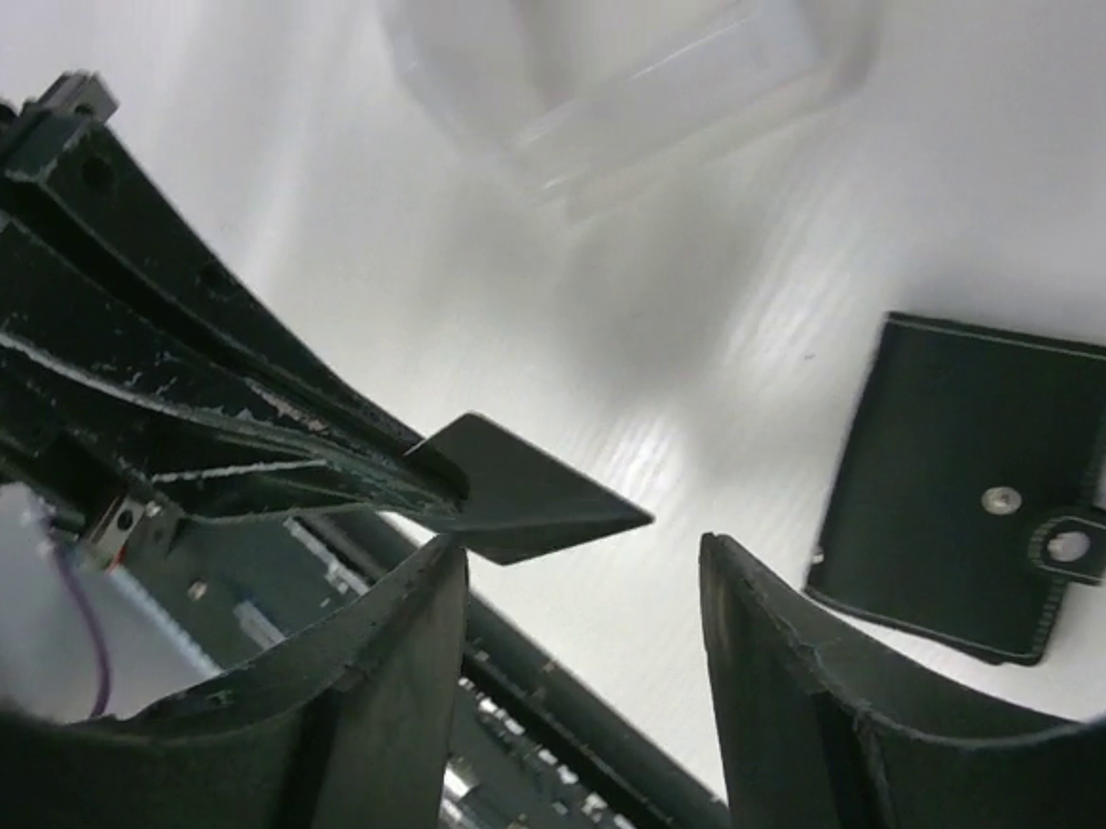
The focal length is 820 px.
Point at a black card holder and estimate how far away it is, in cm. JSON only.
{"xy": [968, 526], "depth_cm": 26.4}
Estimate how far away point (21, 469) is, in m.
0.196
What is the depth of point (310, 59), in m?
0.387
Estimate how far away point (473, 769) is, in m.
0.399
